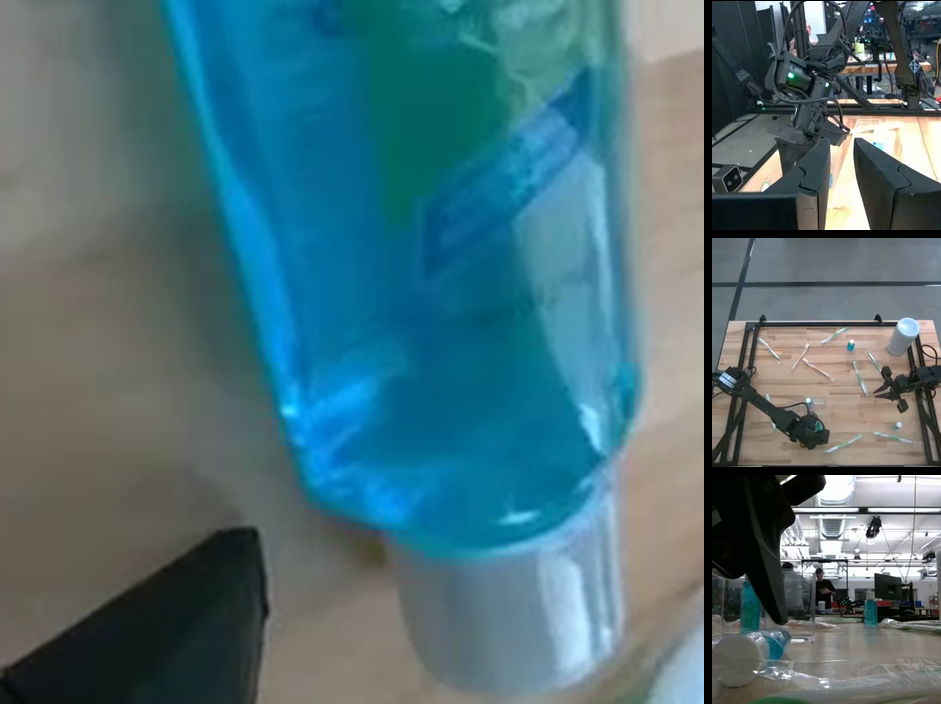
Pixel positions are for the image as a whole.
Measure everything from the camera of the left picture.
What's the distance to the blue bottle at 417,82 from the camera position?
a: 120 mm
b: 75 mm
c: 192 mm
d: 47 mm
b
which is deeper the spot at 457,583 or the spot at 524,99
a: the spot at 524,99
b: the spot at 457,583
b
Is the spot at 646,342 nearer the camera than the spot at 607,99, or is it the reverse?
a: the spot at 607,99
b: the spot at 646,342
a
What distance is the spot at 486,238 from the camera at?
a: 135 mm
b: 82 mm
b
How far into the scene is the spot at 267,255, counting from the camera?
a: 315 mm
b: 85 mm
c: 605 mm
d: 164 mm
b
